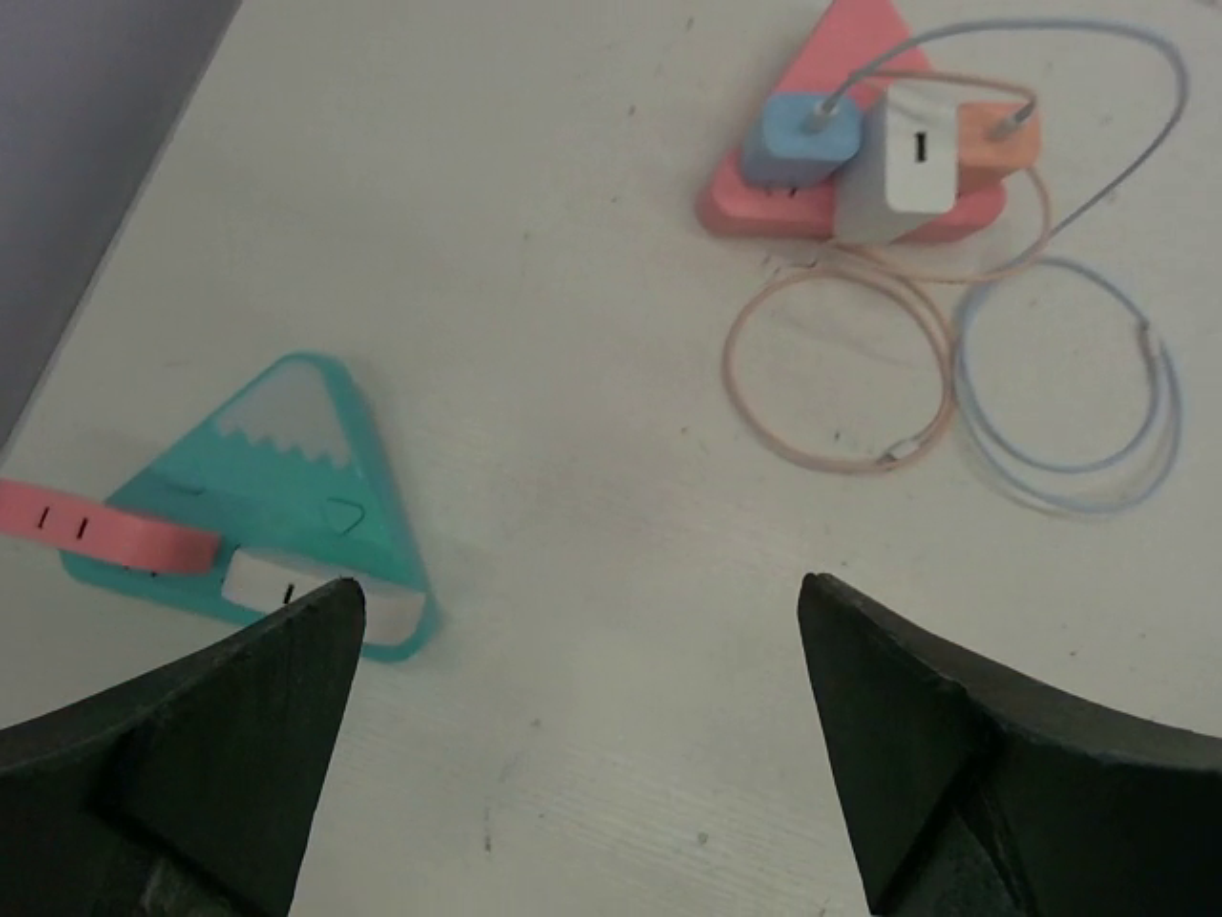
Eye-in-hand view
Query: If this photo were rotated 180 degrees, which side would the teal socket block @ (287, 478) be on, right or left?
Result: Right
Query: Imagine arms parked at each side of the frame. Which arm, left or right, would need to stretch more to reach the pink plug @ (98, 533)?
Result: Right
Query: If this photo were rotated 180 degrees, would the teal socket block @ (287, 478) end up to the left or right of the pink plug @ (98, 533)?
Result: Left
Query: If a flashlight at the blue plug @ (802, 140) were aimed straight at the orange plug @ (999, 136), which way across the photo would its beam point, right or left?
Result: Right
Query: Which sits closer to the frame's right border: the pink socket block @ (774, 197) or the orange plug @ (999, 136)?
Result: The orange plug
